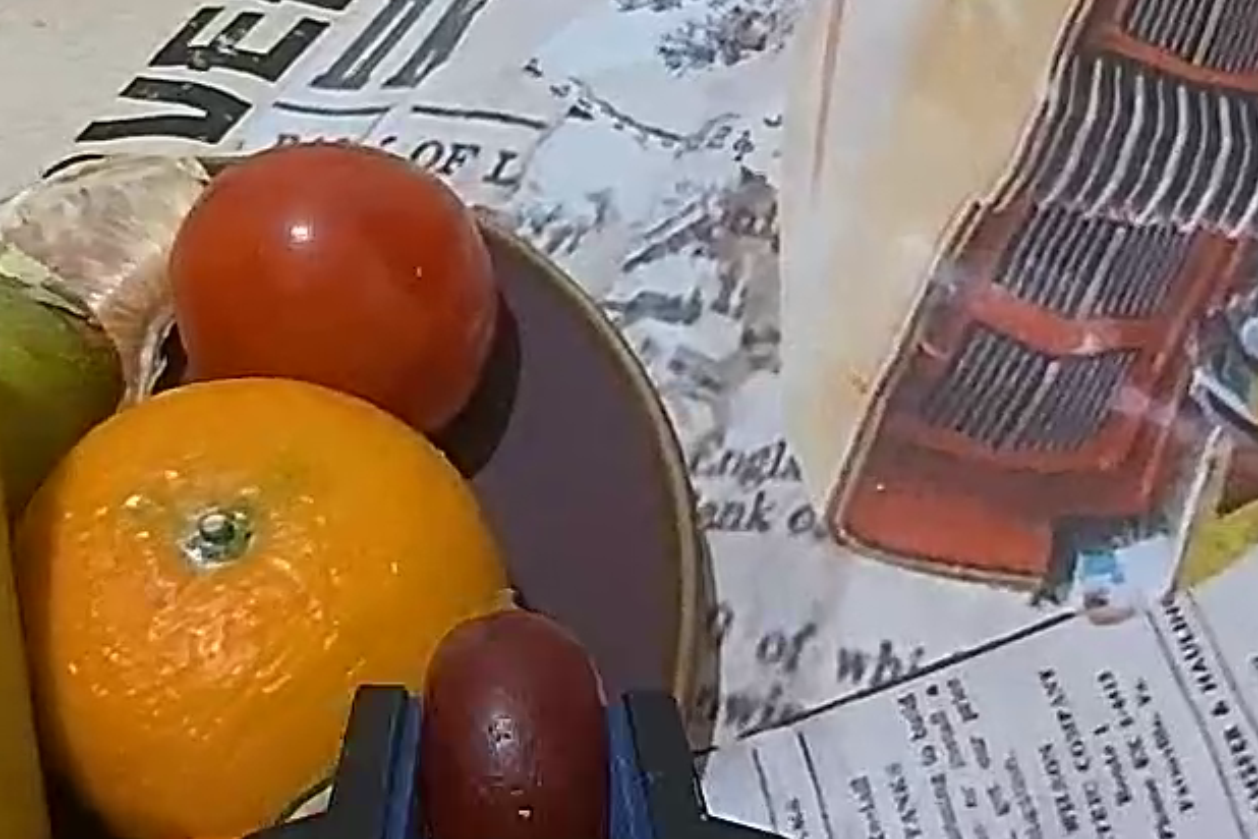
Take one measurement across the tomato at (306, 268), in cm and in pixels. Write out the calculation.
True span ≈ 4.8 cm
Endpoints: (176, 239), (496, 311)
Span in the image = √((496 - 176)² + (311 - 239)²) = 328 px
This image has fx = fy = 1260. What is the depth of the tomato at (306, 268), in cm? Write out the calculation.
Distance from the camera = focal length · true span / span in the image = 1260 · 4.8 / 328 = 18.4 cm
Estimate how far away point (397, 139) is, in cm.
26.2
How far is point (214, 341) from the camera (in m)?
0.176
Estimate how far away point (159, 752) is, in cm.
13.0
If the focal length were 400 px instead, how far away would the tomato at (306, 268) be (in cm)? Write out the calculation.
Distance from the camera = focal length · true span / span in the image = 400 · 4.8 / 328 = 5.9 cm
